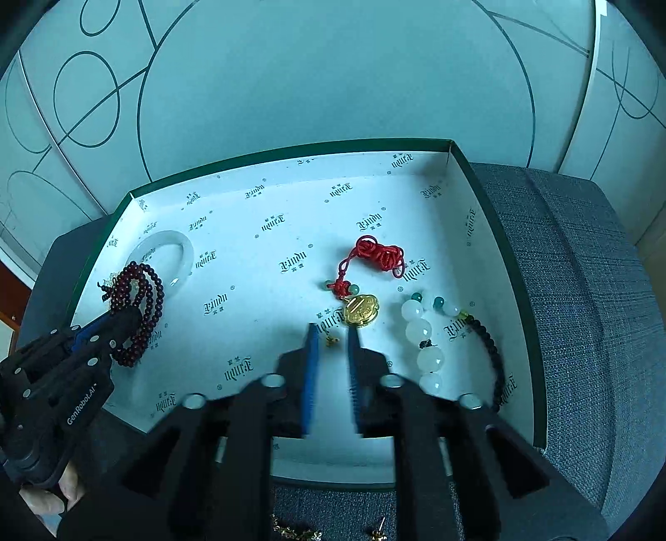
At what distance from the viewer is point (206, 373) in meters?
0.130

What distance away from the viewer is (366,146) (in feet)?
0.595

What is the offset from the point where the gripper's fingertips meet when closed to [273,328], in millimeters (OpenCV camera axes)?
(-35, -3, 12)

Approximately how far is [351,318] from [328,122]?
0.629ft

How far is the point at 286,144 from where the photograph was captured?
242mm

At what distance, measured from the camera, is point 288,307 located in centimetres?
14.8

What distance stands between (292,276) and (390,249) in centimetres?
6.2

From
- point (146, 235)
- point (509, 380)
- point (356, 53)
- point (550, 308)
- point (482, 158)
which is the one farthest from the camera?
point (482, 158)

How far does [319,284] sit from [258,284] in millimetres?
40

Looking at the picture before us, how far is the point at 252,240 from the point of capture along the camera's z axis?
0.181m

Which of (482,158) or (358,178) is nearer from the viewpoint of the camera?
(358,178)

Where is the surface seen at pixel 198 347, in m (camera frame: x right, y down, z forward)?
(-0.085, 0.049, 0.139)

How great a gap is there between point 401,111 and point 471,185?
0.387 ft

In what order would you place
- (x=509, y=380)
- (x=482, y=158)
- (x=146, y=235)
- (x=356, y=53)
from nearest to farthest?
1. (x=509, y=380)
2. (x=356, y=53)
3. (x=146, y=235)
4. (x=482, y=158)

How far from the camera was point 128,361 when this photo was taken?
12.7 cm

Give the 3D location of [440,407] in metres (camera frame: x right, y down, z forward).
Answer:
(0.034, 0.044, 0.068)

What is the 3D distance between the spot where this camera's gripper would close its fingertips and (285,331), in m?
0.030

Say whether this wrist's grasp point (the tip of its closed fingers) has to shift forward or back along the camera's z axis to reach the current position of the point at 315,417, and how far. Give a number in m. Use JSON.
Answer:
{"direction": "back", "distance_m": 0.018}

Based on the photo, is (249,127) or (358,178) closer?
(358,178)

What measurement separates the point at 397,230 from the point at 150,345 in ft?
0.636

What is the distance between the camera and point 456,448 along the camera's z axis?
0.178 feet

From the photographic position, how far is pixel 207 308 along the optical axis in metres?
0.154

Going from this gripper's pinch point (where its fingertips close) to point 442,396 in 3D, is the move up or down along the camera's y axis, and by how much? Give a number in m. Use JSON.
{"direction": "down", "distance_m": 0.026}

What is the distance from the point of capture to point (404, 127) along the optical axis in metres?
0.222

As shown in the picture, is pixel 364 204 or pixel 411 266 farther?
pixel 364 204

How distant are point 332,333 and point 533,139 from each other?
31.3 cm

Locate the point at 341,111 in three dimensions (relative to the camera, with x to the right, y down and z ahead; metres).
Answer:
(0.008, -0.151, 0.212)
